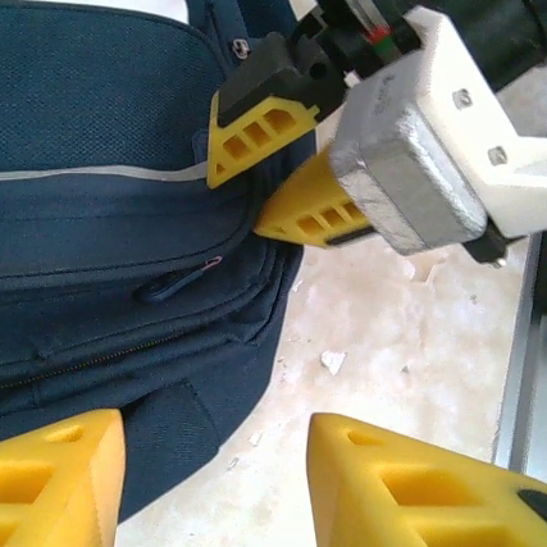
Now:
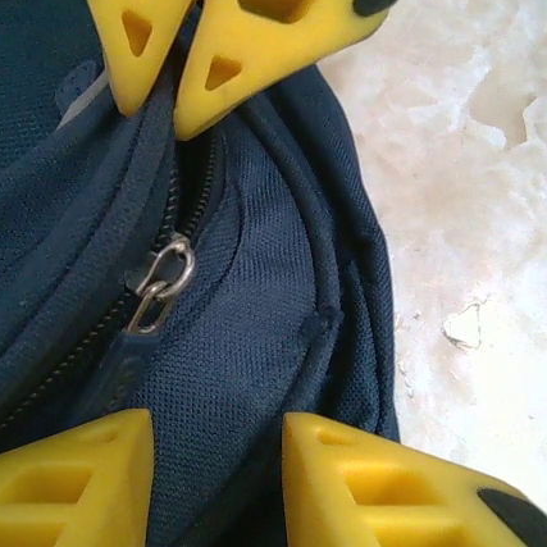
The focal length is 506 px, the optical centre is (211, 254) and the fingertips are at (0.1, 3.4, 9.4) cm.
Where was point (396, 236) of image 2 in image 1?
[322, 291]
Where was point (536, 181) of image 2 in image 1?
[417, 306]
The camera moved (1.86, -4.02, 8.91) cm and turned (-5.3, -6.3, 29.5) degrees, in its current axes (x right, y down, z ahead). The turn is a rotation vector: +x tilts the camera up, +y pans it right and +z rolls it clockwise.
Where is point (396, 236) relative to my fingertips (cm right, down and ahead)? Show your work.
Same point in image 1: (322, 291)
Lens distortion: small
With the camera's turn undone = (322, 291) rotated by (5.3, 6.3, -29.5) degrees = (372, 171)
Disparity in y = 171 - 236 = -65 px
Pixels from centre = 171 - 254 = -83 px
Depth = (focal length · move down - pixels from centre · move ahead) / disparity = (506 · (-4.02) - (-83) · 8.91) / (-65) = (-2034.12 - (-739.53)) / (-65) = -1294.59 / (-65) = 19.9 cm
Right of the camera = (x - centre x) · depth / focal length = (396 - 211) · 19.9 / 506 = 7.3 cm
Down from the camera = (y - centre y) · depth / focal length = (236 - 254) · 19.9 / 506 = -0.7 cm
From the fingertips = (right, down, depth) - fingertips = (7.3, -0.7, 19.9) - (0.1, 3.4, 9.4) = (7.2, -4.1, 10.5) cm
Between the fingers? no
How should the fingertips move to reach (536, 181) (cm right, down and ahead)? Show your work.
Same point in image 1: (417, 306)
Lens distortion: small
With the camera's turn undone = (417, 306) rotated by (5.3, 6.3, -29.5) degrees = (471, 134)
Disparity in x = 471 - 536 = -65 px
Pixels from centre = 471 - 211 = 260 px
Depth = (focal length · move right - pixels from centre · move ahead) / disparity = (506 · 1.86 - 260 · 8.91) / (-65) = (941.16 - 2316.6) / (-65) = -1375.44 / (-65) = 21.2 cm
Right of the camera ≈ 13.8 cm
Down from the camera ≈ -3.1 cm
From the fingertips = (right, down, depth) - fingertips = (13.8, -3.1, 21.2) - (0.1, 3.4, 9.4) = (13.7, -6.5, 11.8) cm
Between the fingers? no
